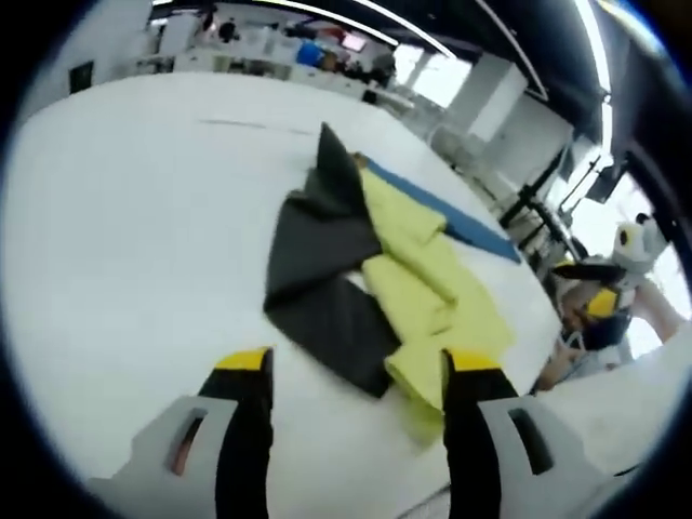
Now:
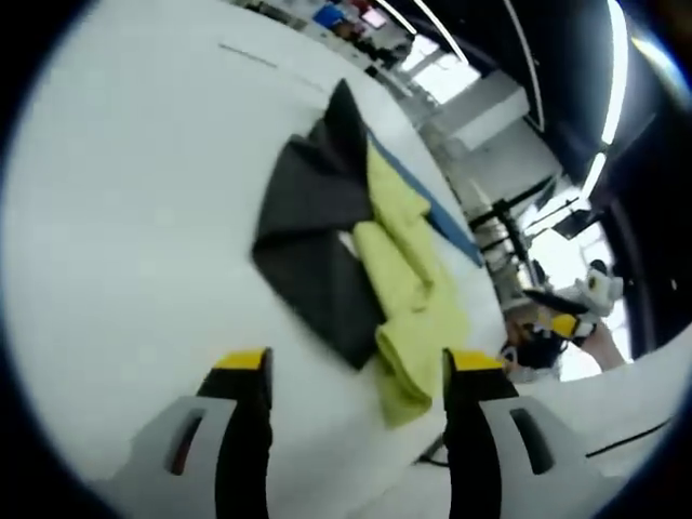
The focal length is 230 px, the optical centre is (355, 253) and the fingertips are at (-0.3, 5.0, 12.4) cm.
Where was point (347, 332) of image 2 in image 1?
[362, 367]
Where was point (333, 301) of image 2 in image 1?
[345, 340]
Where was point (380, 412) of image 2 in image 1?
[403, 436]
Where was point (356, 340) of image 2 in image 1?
[372, 372]
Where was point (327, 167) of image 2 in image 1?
[326, 213]
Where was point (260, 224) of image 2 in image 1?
[269, 283]
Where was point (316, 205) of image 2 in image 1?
[322, 253]
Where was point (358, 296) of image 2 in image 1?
[372, 331]
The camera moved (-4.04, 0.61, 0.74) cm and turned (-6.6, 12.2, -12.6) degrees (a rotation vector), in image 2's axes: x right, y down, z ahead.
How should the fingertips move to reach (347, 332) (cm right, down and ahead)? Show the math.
In image 1: (362, 367)
Lens distortion: small
Without the rotation = (362, 367) rotated by (6.6, -12.2, 12.6) degrees = (292, 332)
Shift in x = 292 - 347 = -55 px
Pixels from centre = 292 - 355 = -63 px
Depth = (focal length · move right - pixels from centre · move ahead) / shift = (230 · (-4.04) - (-63) · 0.74) / (-55) = (-929.2 - (-46.62)) / (-55) = -882.58 / (-55) = 16.0 cm
Right of the camera ≈ -0.6 cm
Down from the camera ≈ 5.7 cm
From the fingertips = (right, down, depth) - fingertips = (-0.6, 5.7, 16.0) - (-0.3, 5.0, 12.4) = (-0.3, 0.7, 3.6) cm
Would closing now pinch that exact spot? no
